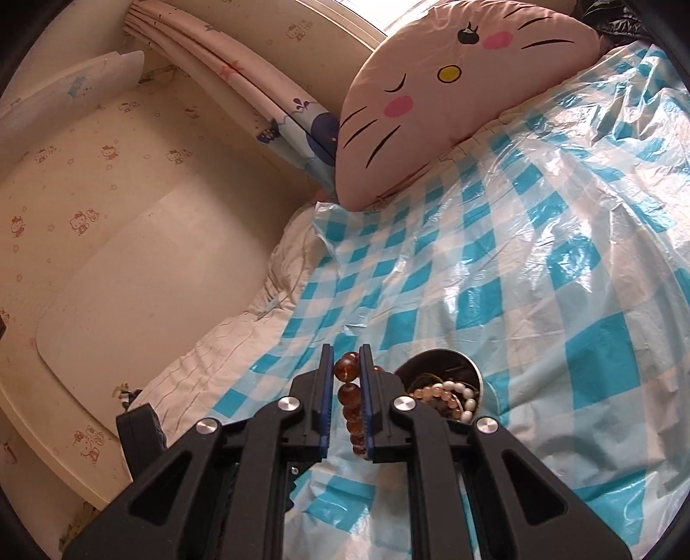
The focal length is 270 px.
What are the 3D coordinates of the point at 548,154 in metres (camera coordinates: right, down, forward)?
(0.337, -0.226, 0.304)

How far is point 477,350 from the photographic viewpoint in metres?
0.225

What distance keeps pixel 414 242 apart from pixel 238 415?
0.461m

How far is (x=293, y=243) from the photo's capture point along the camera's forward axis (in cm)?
86.4

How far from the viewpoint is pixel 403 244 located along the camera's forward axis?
563 mm

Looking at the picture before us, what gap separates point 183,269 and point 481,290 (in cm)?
88.9

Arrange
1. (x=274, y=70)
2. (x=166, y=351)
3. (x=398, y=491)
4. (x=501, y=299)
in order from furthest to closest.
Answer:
(x=274, y=70)
(x=166, y=351)
(x=501, y=299)
(x=398, y=491)

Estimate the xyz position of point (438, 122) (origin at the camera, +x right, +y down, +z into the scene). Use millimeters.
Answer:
(266, -482, 623)

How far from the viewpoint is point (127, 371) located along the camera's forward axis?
559mm

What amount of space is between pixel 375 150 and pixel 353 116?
15.4 centimetres

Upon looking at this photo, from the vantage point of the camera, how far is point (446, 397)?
183mm

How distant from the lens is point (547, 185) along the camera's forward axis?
27.0 cm

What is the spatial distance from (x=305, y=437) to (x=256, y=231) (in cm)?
107.7

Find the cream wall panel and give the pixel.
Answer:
(86, 216)

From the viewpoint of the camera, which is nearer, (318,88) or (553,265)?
(553,265)

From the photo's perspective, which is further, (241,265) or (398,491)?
(241,265)

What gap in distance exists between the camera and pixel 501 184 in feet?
1.277

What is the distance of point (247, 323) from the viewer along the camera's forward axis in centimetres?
67.9
